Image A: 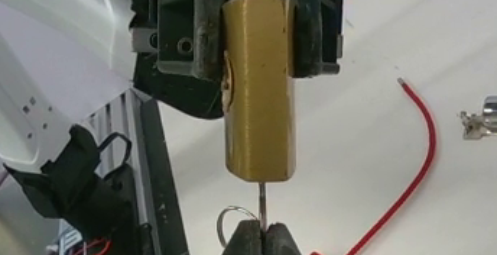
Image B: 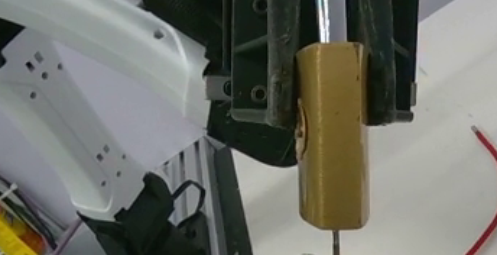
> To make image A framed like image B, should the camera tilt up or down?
up
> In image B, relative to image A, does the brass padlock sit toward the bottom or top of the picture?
bottom
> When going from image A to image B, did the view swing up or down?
up
